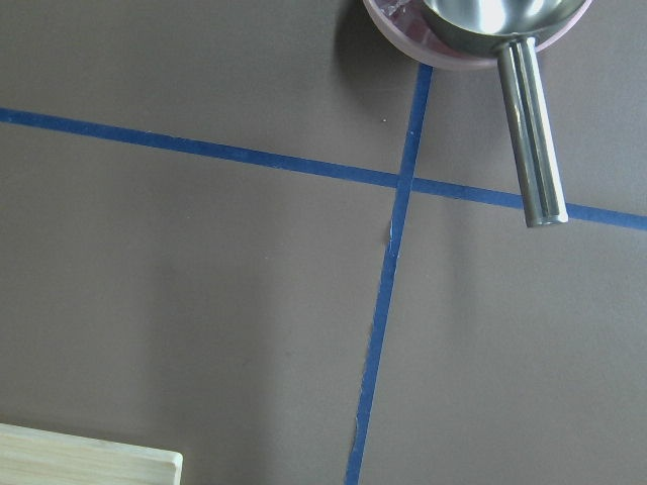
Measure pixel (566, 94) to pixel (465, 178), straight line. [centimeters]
9.5 cm
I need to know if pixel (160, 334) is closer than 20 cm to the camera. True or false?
false
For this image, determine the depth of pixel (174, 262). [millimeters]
345 mm
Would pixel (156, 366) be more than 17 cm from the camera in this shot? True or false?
true
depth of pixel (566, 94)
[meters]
0.340 m
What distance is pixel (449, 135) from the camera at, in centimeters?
34.1 cm
